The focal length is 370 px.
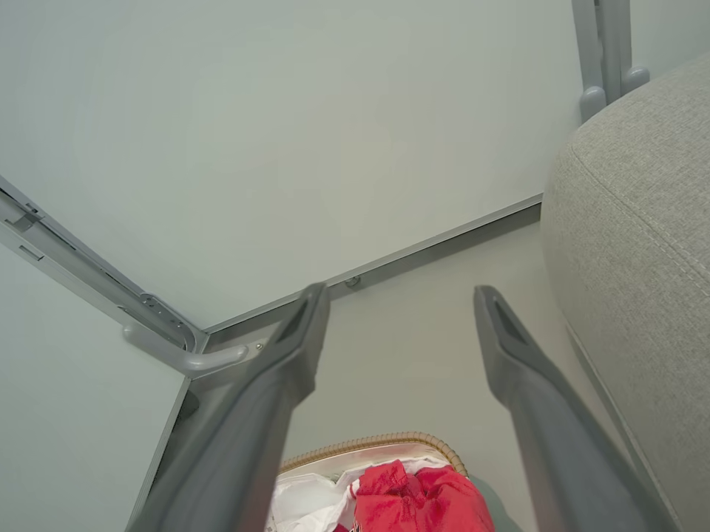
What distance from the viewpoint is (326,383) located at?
71.0cm

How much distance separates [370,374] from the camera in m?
0.670

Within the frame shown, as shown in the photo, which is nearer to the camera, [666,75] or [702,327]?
[702,327]

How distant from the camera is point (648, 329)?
0.216m

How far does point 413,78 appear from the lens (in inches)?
21.15

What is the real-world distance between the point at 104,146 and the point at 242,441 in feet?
2.341

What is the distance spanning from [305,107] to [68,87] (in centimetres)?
34.8

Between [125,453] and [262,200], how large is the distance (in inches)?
19.75

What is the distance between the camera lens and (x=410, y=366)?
0.637 metres

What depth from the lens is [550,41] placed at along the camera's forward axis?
0.495m

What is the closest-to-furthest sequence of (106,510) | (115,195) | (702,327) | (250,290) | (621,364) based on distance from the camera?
(702,327) → (621,364) → (106,510) → (115,195) → (250,290)

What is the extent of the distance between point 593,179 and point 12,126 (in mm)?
814

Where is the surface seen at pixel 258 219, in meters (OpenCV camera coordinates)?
(-0.182, -0.089, 0.709)

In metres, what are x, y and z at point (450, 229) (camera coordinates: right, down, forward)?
(0.191, -0.073, 0.713)

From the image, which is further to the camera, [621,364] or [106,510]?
[106,510]

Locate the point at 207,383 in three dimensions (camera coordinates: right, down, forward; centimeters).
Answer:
(-35.1, 28.3, 89.8)

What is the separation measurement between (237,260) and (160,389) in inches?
11.63

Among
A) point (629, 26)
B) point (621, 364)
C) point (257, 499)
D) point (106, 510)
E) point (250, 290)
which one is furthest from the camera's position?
point (250, 290)

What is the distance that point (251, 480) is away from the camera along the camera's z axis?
0.063m

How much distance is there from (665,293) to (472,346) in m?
0.409

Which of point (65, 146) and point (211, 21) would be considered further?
point (65, 146)

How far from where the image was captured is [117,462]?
24.90 inches

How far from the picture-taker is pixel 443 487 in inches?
12.67
